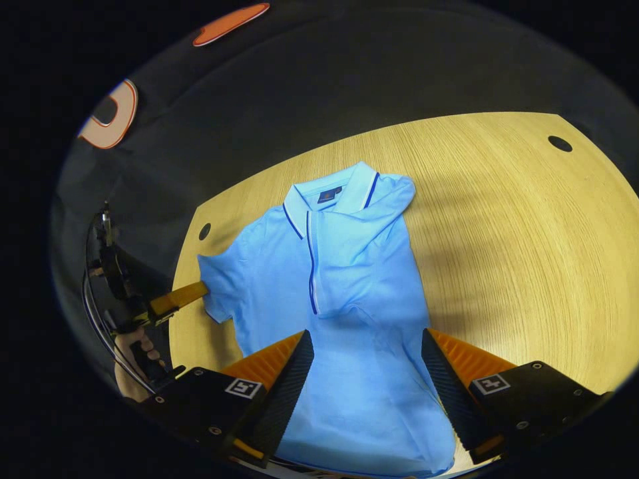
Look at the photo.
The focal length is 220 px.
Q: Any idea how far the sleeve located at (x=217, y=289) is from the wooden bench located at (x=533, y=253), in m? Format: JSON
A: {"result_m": 0.488}
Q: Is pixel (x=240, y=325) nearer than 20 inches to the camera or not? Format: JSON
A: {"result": true}
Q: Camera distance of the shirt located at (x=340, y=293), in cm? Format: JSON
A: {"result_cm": 24.3}
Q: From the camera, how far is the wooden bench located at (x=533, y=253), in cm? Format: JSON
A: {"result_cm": 14.5}
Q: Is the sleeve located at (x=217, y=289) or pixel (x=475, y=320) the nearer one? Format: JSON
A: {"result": "pixel (x=475, y=320)"}
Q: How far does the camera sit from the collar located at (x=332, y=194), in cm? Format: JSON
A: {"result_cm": 33.5}
